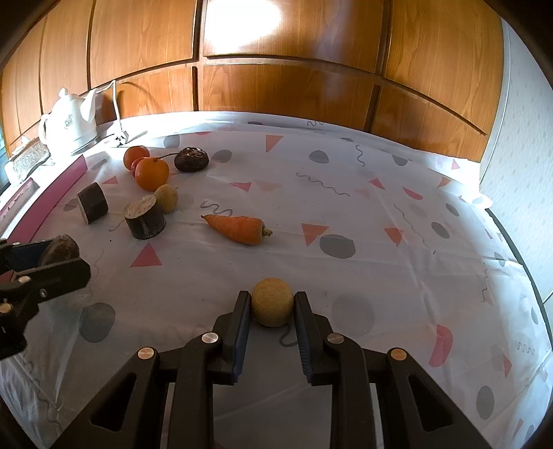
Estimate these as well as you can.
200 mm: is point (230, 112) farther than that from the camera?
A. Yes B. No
A. Yes
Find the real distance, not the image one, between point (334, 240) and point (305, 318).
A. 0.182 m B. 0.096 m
B. 0.096 m
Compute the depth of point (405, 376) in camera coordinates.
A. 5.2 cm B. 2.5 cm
A. 5.2 cm
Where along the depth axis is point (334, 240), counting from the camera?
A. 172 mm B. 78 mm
A. 172 mm
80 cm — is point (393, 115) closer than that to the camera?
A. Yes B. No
A. Yes
